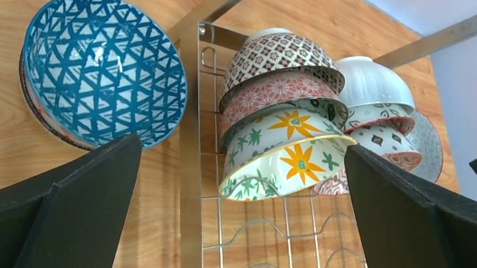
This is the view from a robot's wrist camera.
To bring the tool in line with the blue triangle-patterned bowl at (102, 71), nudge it left.
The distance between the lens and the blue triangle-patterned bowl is 28 cm.
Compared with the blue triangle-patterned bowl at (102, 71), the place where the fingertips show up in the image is lower.
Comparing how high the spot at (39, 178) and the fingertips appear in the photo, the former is lower.
